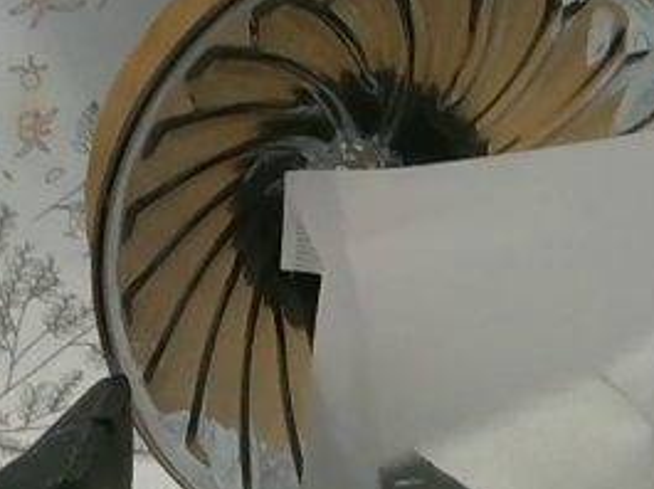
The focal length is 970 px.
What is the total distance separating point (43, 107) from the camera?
0.298 m

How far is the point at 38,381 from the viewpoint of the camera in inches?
12.46

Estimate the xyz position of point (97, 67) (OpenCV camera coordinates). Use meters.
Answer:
(-0.072, -0.055, 0.299)

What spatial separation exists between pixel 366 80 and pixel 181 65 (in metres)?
0.053

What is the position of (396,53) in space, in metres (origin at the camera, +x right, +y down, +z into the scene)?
(0.012, -0.035, 0.180)

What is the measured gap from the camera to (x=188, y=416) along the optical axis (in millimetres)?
171

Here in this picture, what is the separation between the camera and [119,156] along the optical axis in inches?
5.83

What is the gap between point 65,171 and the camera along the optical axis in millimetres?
303

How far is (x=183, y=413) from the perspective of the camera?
0.170 metres

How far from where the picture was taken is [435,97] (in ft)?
0.644

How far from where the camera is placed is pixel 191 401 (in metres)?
0.171

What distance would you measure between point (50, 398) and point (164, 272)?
0.171 m

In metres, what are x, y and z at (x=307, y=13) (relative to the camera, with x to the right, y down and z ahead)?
(-0.003, -0.037, 0.157)

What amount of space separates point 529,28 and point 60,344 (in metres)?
0.204

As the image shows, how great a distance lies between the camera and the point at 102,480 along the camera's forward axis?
0.108 metres
